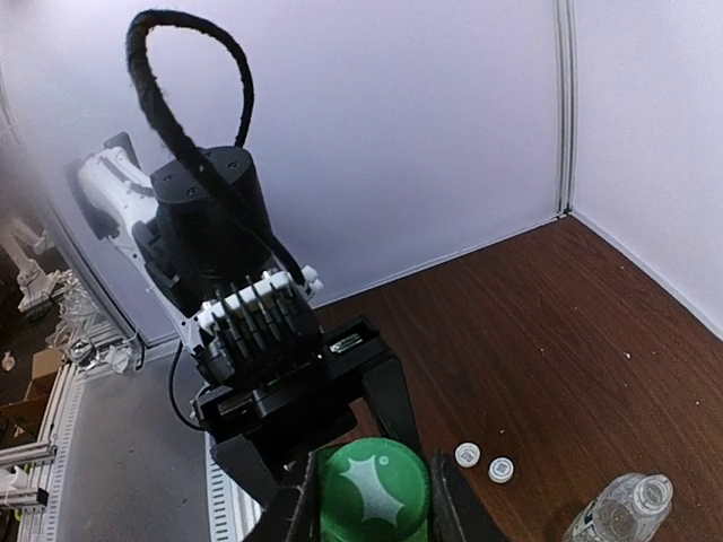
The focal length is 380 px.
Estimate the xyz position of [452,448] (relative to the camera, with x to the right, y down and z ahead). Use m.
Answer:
(0.111, 0.234, 0.453)

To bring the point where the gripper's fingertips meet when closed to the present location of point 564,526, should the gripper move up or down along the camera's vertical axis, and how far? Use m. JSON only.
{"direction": "down", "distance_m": 0.244}

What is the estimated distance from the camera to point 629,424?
1.322ft

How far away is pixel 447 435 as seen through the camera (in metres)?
0.470

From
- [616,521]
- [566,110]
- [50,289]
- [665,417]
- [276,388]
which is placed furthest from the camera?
[50,289]

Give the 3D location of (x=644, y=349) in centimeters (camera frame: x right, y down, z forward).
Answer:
(43.2, 12.6, 48.1)

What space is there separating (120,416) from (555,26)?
1.129 metres

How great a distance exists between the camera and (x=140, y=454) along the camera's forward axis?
0.514 m

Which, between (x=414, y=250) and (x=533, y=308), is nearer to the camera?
(x=533, y=308)

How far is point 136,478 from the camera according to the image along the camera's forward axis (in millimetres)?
479

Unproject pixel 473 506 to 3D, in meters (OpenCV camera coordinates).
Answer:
(0.022, 0.048, 0.065)

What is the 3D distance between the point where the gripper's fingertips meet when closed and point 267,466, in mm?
77

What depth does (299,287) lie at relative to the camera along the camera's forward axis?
141 mm

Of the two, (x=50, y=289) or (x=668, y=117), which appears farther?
(x=50, y=289)

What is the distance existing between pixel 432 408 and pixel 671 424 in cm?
35.0

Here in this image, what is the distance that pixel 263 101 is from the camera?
0.539 m

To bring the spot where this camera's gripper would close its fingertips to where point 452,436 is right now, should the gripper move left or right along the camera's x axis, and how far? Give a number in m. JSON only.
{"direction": "right", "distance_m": 0.111}

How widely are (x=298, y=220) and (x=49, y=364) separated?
1.491 metres

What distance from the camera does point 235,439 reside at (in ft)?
0.492

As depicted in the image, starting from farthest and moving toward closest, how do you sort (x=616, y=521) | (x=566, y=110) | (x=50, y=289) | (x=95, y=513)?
(x=50, y=289) → (x=566, y=110) → (x=95, y=513) → (x=616, y=521)

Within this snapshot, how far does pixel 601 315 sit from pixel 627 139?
0.334 metres

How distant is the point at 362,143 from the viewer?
24.62 inches

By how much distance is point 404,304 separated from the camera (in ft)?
2.237

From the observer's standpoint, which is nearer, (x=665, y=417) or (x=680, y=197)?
(x=665, y=417)

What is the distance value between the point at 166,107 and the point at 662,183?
730mm

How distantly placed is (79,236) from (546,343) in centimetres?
81.3

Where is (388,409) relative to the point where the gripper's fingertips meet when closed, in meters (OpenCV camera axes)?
(0.008, 0.007, 0.068)
